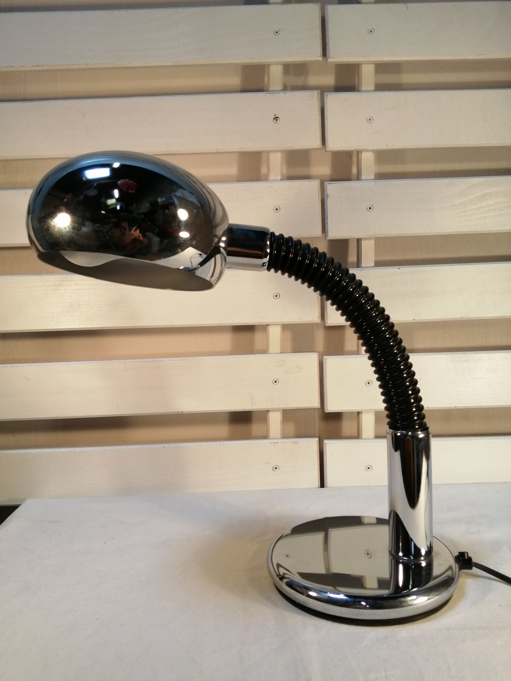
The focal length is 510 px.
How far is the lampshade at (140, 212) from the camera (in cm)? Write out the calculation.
Endpoints: (28, 201), (227, 234)
True span: about 17.7 cm
Span in pixels = sqrt((227 - 28)^2 + (234 - 201)^2) = 202 px
Depth = focal length * true span / span in pixels = 510 * 17.7 / 202 = 44.7 cm
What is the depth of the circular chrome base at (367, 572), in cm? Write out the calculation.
Endpoints: (268, 569), (459, 569)
True span: about 17.7 cm
Span in pixels = 459 - 268 = 191 px
Depth = focal length * true span / span in pixels = 510 * 17.7 / 191 = 47.3 cm
